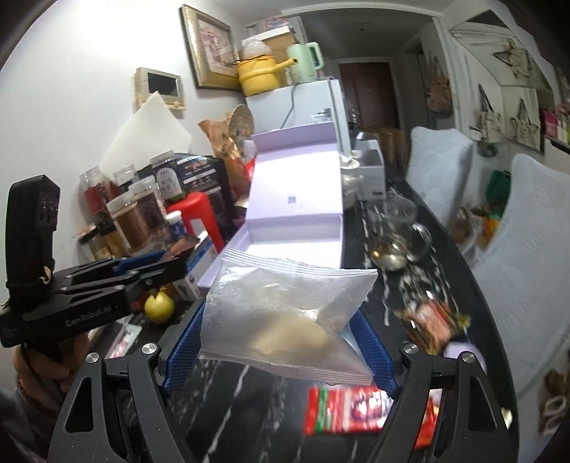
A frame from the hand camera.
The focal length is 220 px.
1. Identify the one closer to the camera: the spot at pixel [381, 103] or the spot at pixel [455, 142].
The spot at pixel [455, 142] is closer to the camera.
2. Identify the one closer to the camera: the spot at pixel [418, 272] or the spot at pixel [413, 94].
The spot at pixel [418, 272] is closer to the camera.
3. Identify the one closer to the camera: the spot at pixel [101, 270] or the spot at pixel [189, 280].
The spot at pixel [101, 270] is closer to the camera.
4. Roughly how far is the spot at pixel [455, 142] from the spot at pixel [381, 103] in the actual scene?
About 3434 mm.
5. From the spot at pixel [413, 94], how far is the spot at pixel [208, 377]?
About 3781 mm.
